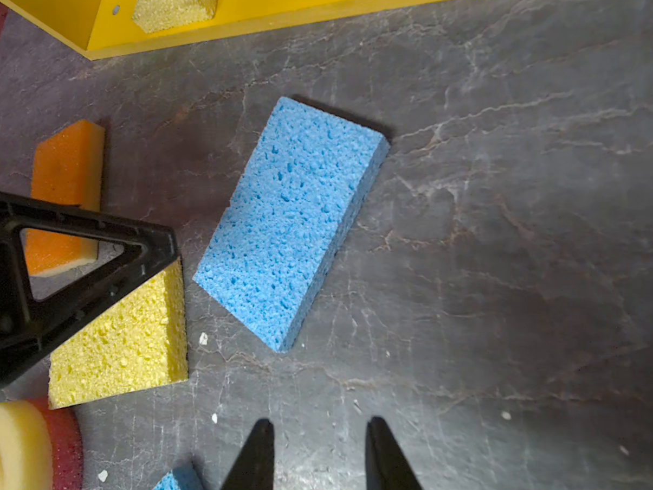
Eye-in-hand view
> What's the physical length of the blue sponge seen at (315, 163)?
11.9 centimetres
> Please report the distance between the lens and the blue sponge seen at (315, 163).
20.4 centimetres
